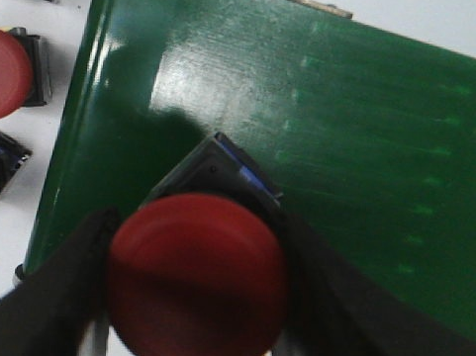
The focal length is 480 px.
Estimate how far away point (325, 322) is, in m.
0.085
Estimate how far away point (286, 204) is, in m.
0.221
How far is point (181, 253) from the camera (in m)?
0.099
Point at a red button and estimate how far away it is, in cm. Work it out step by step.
Pixel: (197, 284)
Edges: (107, 286), (287, 286)
Size in the image = 287 − 107 = 180 px
Actual size ≈ 3.8 cm
Depth = focal length × actual size / size in the image = 480 × 3.8 / 180 = 10.1 cm
